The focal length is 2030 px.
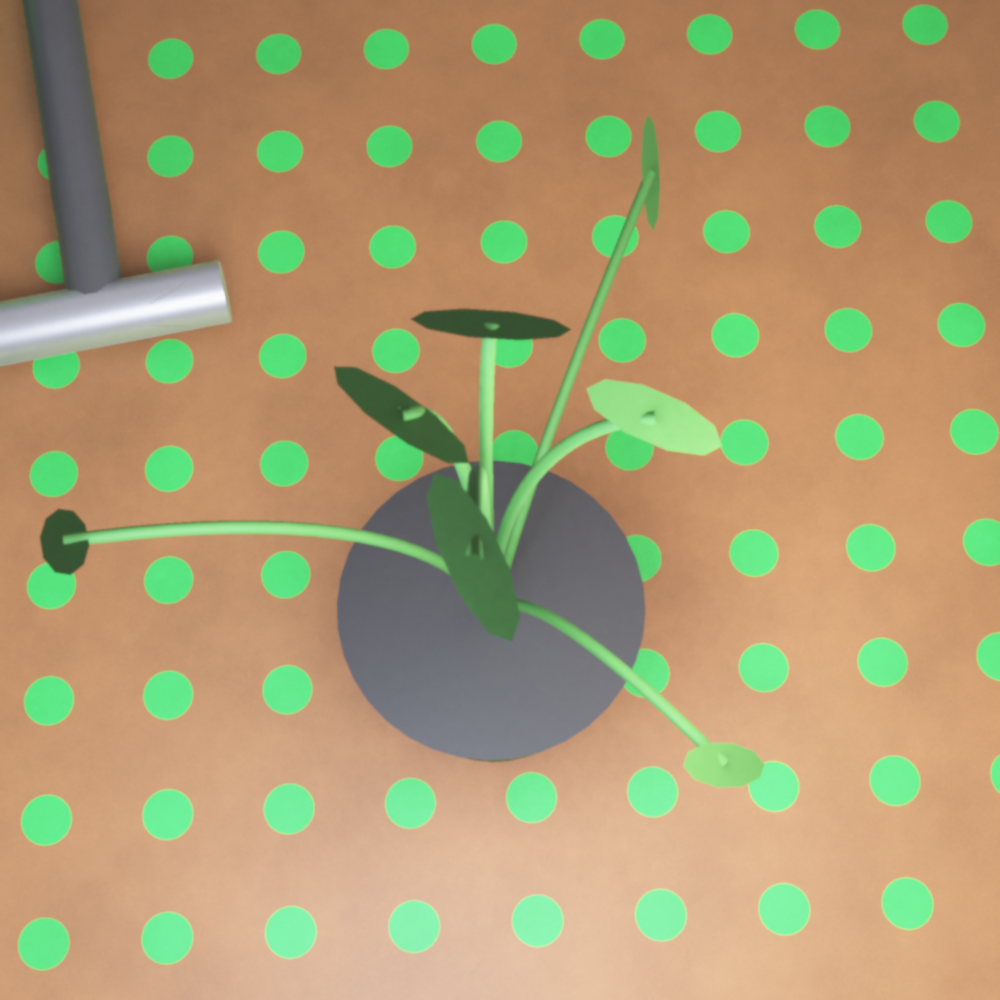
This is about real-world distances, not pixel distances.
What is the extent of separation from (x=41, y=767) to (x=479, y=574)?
0.415m

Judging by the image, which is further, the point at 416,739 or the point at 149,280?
the point at 149,280

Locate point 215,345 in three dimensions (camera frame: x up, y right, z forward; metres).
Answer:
(0.067, -0.123, 0.879)

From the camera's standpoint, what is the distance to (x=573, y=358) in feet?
2.345

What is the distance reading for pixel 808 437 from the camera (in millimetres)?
863

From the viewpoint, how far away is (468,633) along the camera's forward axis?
2.413 feet

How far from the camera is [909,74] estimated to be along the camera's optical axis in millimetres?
914

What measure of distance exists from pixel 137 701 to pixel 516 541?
0.199m

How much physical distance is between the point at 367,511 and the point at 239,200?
15.6 centimetres

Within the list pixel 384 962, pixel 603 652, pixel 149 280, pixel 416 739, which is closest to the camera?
pixel 603 652

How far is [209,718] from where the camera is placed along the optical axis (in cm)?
83.0

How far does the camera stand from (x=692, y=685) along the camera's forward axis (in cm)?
83.2

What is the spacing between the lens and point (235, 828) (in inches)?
32.15

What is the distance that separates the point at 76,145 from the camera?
88.0cm

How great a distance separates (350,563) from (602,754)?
0.149 m

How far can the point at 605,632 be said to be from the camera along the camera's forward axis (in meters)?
0.735

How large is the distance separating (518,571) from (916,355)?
235 millimetres

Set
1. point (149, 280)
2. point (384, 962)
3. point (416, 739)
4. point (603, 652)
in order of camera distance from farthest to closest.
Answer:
point (149, 280)
point (384, 962)
point (416, 739)
point (603, 652)

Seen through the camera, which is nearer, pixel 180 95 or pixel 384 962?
pixel 384 962

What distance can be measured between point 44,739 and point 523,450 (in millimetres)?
232

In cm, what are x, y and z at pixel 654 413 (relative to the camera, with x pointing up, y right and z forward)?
(2.3, 4.2, 54.4)

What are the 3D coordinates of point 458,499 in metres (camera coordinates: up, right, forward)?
(0.000, -0.009, 0.462)

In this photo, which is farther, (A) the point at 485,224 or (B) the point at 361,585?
(A) the point at 485,224
